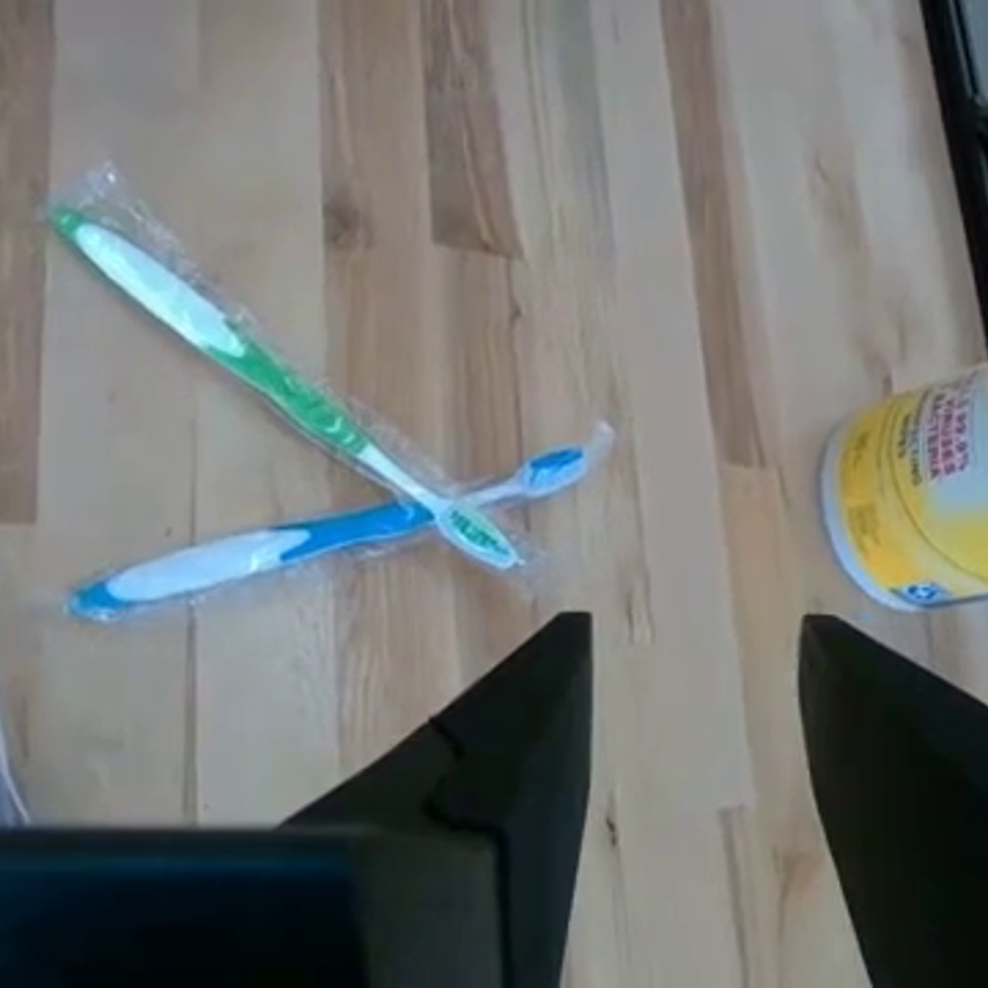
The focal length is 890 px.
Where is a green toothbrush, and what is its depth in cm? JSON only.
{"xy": [177, 303], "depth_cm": 29.1}
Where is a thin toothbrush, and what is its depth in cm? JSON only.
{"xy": [248, 553], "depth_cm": 28.9}
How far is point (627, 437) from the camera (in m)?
0.385
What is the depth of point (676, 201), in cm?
43.2
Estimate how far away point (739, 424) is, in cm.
42.1
